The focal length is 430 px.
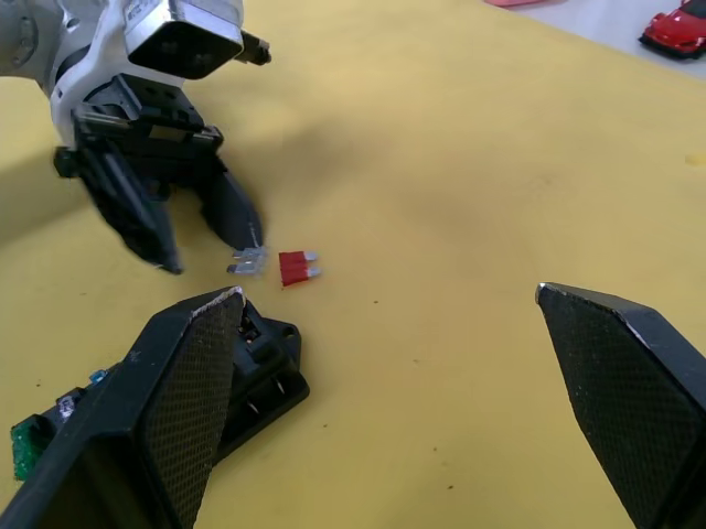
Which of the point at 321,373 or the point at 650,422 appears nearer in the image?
the point at 650,422

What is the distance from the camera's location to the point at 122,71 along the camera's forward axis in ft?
0.701

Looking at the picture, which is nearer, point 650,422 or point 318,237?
point 650,422

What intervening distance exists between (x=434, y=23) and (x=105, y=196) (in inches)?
12.49

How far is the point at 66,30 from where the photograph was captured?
228mm

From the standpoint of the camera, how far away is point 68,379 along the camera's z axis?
0.625ft

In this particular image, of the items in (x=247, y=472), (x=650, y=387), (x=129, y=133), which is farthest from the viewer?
(x=129, y=133)

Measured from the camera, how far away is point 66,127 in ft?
0.713

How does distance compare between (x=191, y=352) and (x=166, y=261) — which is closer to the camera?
(x=191, y=352)

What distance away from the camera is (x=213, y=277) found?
0.723 ft

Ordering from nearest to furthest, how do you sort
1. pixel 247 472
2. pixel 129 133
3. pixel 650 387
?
pixel 650 387 → pixel 247 472 → pixel 129 133

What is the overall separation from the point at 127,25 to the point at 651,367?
0.768ft

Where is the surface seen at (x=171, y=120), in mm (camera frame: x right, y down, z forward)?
(-92, -70, 217)

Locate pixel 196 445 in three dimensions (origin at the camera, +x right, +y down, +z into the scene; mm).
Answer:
(-27, 32, 73)

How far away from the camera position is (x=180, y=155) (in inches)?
9.29

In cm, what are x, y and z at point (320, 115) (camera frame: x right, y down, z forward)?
(-2.3, -10.1, 30.0)

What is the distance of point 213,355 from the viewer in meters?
0.083

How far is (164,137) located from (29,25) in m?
0.089

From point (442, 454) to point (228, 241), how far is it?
0.491ft

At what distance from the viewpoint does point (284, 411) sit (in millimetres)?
173

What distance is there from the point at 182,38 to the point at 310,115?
0.116 m

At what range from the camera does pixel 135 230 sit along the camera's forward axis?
189 mm
